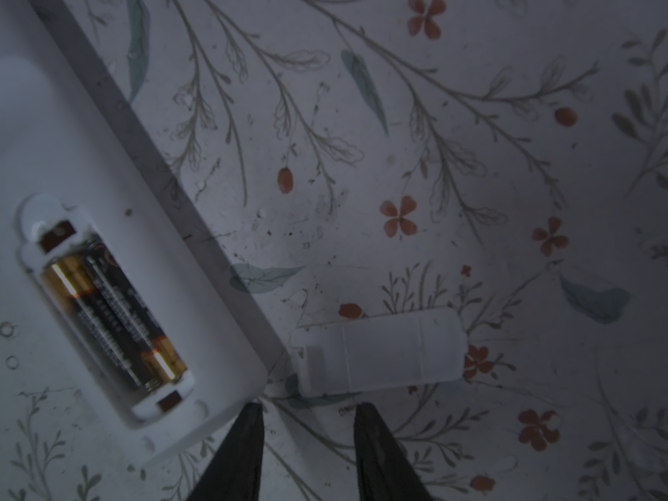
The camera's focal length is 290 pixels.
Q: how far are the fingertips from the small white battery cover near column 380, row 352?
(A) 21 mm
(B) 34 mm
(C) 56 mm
B
